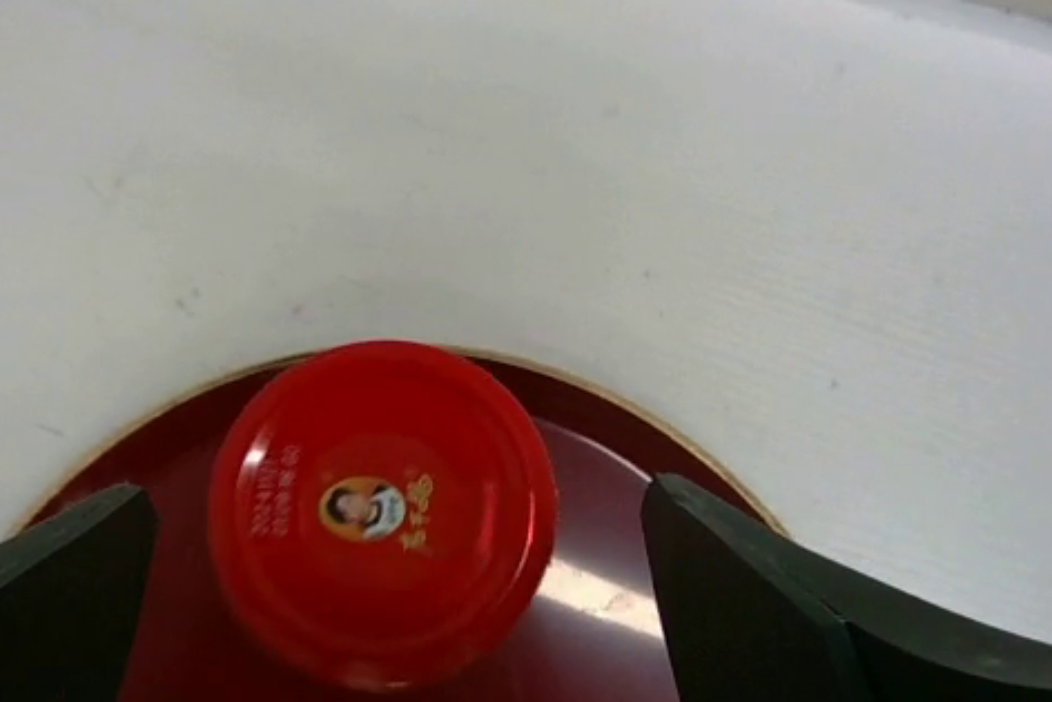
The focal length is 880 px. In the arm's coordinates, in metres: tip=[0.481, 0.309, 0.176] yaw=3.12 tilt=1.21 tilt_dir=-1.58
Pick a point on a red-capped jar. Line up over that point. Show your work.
Red-capped jar: pixel (384, 491)
Going straight down, the gripper lands at: (401, 517)
Offset right in the picture ~ -0.003 m
Offset up in the picture ~ 0.005 m
Picture right, in the arm's axes = (cos(yaw), sin(yaw)) = (cos(3.12), sin(3.12)) = (-1.000, 0.022)
Picture up, in the arm's axes = (-sin(yaw), cos(yaw)) = (-0.022, -1.000)
Move = offset right * picture right + offset up * picture up = -0.003 * (-1.000, 0.022) + 0.005 * (-0.022, -1.000) = (0.003, -0.005) m
Goal = tip + move = (0.481, 0.309) + (0.003, -0.005) = (0.484, 0.304) m
Length of the move = sqrt(0.003**2 + (-0.005)**2) = 0.006 m
Lined up already (within 0.02 m)? 0.006 < 0.02, so yes
